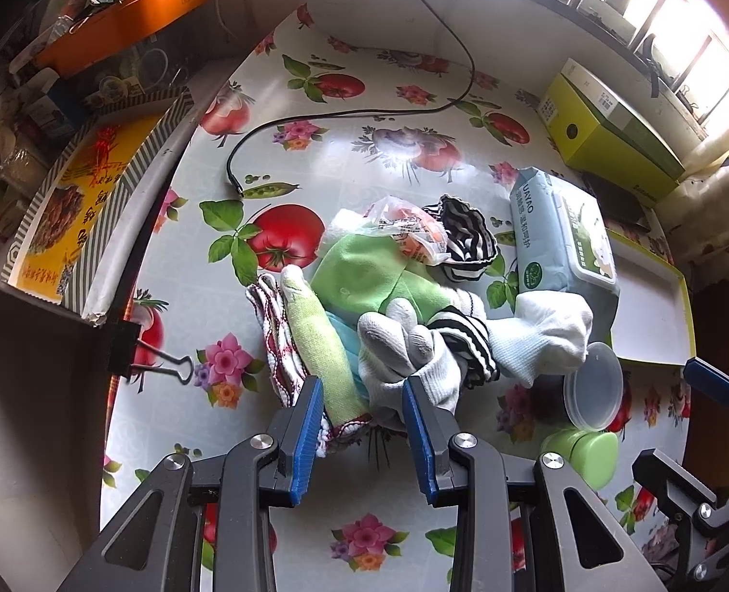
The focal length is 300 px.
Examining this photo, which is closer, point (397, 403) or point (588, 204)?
point (397, 403)

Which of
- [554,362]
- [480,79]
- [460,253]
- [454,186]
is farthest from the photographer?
[480,79]

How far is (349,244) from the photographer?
197 mm

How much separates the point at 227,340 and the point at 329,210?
0.141m

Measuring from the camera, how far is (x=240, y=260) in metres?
0.234

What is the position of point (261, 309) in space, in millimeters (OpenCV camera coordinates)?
(-62, 8, 171)

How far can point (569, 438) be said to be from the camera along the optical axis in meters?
0.176

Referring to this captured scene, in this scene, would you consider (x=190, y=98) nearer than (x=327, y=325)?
No

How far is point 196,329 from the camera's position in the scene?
8.30 inches

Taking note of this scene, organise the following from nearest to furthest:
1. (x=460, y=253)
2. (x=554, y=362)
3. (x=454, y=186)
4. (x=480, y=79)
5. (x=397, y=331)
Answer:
(x=397, y=331) → (x=554, y=362) → (x=460, y=253) → (x=454, y=186) → (x=480, y=79)

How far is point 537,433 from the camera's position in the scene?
0.209 meters

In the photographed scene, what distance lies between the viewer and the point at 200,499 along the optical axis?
0.060m

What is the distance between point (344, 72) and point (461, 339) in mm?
404

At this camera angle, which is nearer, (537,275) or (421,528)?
(421,528)

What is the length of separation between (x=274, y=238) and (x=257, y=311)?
0.308 feet

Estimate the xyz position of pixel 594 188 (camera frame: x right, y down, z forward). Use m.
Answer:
(0.335, -0.161, 0.316)

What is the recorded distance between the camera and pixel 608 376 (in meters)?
0.171

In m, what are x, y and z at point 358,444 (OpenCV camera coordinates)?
(-0.004, 0.108, 0.197)

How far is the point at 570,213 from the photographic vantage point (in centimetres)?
21.1

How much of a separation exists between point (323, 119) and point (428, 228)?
0.711ft

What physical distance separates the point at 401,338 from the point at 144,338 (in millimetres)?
218

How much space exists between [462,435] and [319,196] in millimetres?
236

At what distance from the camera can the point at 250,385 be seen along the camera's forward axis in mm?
203
